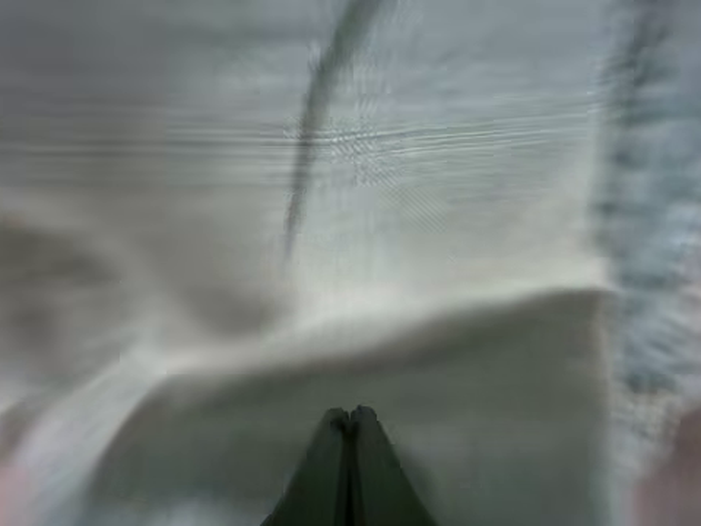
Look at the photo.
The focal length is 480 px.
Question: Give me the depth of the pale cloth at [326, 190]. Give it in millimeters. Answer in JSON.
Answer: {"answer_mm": 171}

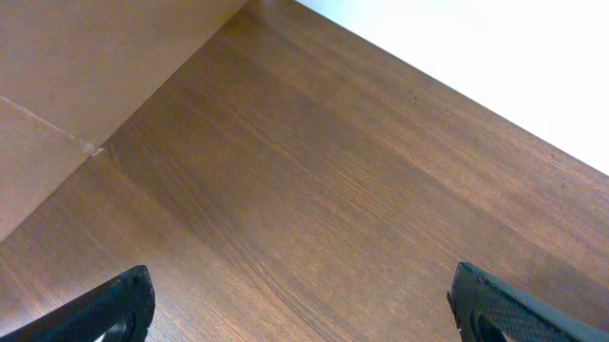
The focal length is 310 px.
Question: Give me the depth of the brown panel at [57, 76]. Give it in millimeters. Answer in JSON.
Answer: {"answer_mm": 385}

